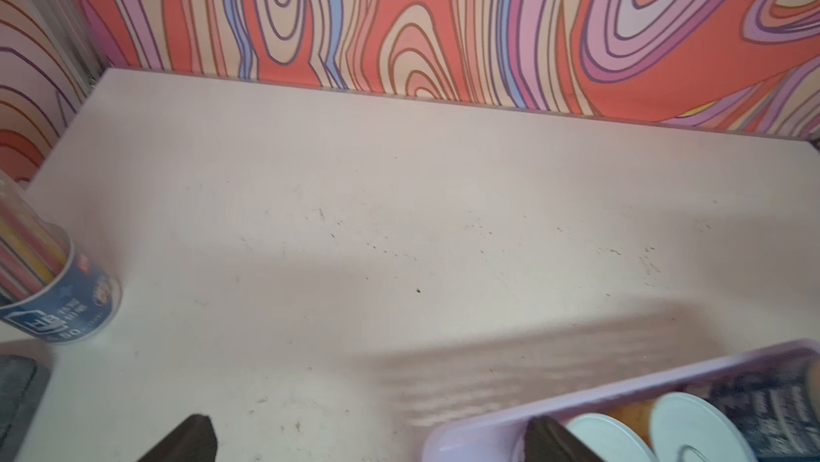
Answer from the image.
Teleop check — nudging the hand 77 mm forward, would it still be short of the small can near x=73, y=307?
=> yes
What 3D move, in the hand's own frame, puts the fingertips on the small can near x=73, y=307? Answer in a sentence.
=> The fingertips will meet the small can near x=73, y=307 after a gripper-frame move of 8.8 in to the left, 2.4 in down and 5.6 in forward.
